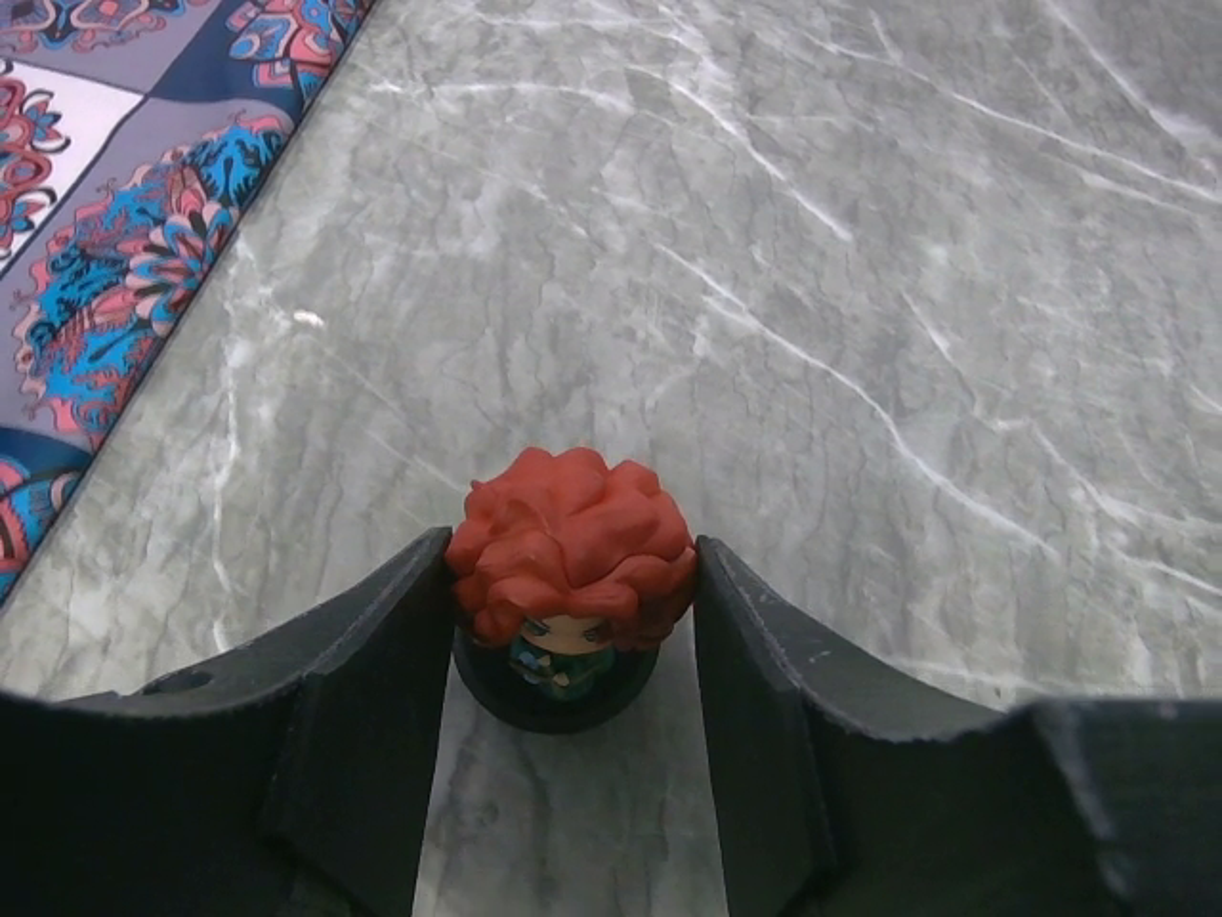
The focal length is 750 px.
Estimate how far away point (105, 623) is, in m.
0.166
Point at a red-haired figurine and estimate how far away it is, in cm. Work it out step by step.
Pixel: (569, 554)
Opposite edges: (455, 589), (694, 589)
Size in the image = 694 - 455 = 239 px
Physical size ~ 3.5 cm
Depth = focal length * physical size / size in the image = 750 * 3.5 / 239 = 11.0 cm
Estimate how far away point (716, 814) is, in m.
0.063
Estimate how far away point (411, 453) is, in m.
0.186
